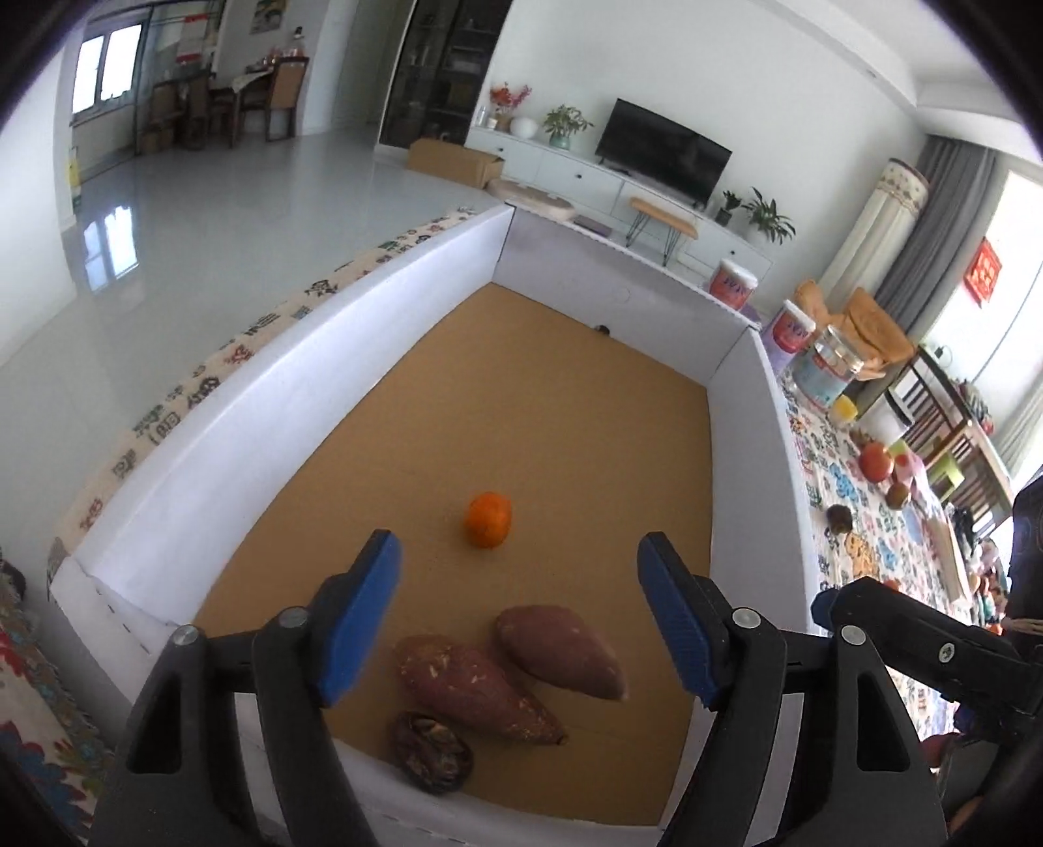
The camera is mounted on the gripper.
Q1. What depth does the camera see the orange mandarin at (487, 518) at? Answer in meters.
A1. 0.226 m from the camera.

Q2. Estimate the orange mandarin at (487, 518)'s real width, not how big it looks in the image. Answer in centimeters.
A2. It measures about 2.9 cm.

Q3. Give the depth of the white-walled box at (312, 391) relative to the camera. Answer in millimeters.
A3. The depth is 212 mm.

